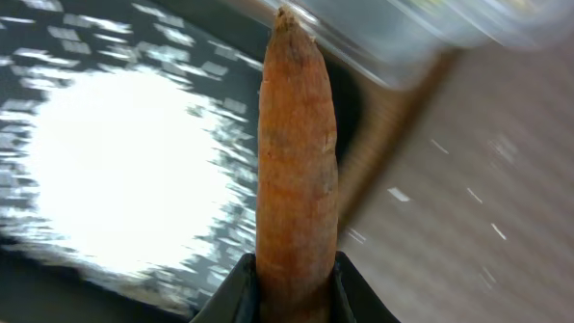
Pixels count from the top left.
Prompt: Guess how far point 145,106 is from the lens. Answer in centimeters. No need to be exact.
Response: 19 cm

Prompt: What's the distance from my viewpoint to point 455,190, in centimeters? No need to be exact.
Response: 22 cm

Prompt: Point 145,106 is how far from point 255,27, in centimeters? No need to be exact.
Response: 8 cm

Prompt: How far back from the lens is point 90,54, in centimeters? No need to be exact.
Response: 18 cm

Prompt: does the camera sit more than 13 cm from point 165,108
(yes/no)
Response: yes

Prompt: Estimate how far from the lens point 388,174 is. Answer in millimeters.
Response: 208 mm

